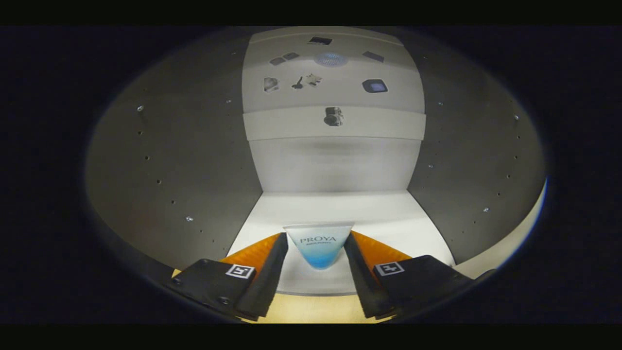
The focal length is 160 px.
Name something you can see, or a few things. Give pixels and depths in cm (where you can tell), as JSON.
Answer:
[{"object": "white back panel", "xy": [335, 165], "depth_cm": 35.0}, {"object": "small square marker tile", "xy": [240, 271], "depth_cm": 7.0}, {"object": "cabinet floor", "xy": [389, 213]}]

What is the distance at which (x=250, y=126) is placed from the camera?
0.304 m

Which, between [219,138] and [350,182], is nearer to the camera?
[219,138]

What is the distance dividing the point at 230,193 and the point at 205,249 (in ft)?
0.404

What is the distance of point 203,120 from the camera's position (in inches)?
6.73

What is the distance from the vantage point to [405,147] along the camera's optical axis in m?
0.310

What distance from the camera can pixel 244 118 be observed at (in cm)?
29.3

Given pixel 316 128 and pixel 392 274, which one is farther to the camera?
pixel 316 128

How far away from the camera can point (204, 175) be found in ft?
0.607

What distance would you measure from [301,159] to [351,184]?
0.453 ft

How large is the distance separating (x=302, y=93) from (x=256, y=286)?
33.6cm

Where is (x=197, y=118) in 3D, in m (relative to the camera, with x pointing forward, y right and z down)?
(0.158, -0.161, -0.098)

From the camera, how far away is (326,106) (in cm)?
28.0

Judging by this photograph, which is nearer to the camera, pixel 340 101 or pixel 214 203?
pixel 214 203

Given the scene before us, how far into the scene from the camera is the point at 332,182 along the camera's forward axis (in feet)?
1.232

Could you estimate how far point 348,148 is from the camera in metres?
0.325

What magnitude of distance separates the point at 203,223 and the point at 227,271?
145 millimetres

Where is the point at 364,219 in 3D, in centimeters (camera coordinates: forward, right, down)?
(28.5, 9.4, 8.3)
